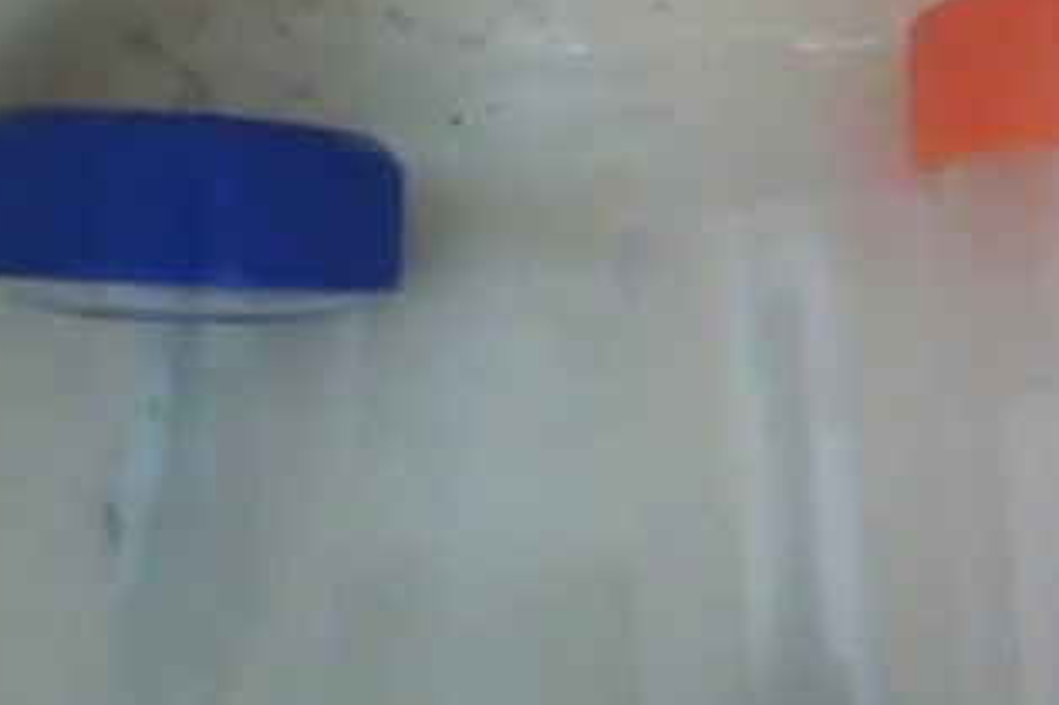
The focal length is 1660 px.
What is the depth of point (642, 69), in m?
0.143
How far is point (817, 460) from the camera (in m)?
0.146
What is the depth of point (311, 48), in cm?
14.3
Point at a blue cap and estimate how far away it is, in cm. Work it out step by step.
Position in the image: (75, 193)
Opposite edges: (176, 289), (190, 114)
Size in pixels = √((190 − 176)² + (289 − 114)²) = 176 px
Real size ≈ 1.3 cm
Depth = focal length × real size / size in pixels = 1660 × 1.3 / 176 = 12.3 cm
